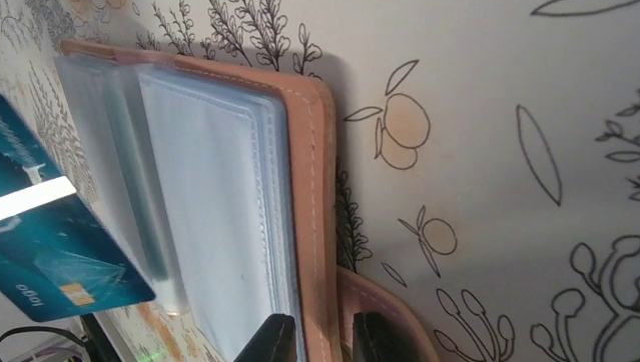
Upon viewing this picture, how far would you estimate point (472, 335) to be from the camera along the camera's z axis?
7.6 cm

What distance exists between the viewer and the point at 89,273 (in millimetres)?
155

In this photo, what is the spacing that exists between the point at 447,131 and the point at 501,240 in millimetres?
18

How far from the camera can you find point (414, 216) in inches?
3.00

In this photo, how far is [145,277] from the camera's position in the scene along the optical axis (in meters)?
0.164

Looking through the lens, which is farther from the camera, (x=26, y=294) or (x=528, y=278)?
(x=26, y=294)

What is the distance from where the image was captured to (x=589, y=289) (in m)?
0.057

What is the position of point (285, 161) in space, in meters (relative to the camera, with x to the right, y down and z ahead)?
(-0.007, -0.004, 0.086)

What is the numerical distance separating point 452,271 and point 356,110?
1.30 inches

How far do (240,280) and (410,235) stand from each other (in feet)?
0.183

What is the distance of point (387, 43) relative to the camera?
68 mm

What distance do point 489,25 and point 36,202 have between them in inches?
5.57

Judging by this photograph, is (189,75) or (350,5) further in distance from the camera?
(189,75)

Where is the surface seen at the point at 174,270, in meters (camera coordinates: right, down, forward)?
(-0.054, 0.033, 0.159)

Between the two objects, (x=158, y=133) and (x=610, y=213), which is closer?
(x=610, y=213)

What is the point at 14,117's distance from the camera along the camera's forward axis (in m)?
0.120

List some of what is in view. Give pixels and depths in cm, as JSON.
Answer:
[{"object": "sleeve", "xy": [212, 188], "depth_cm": 10.9}]

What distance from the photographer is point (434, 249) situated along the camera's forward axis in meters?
0.075
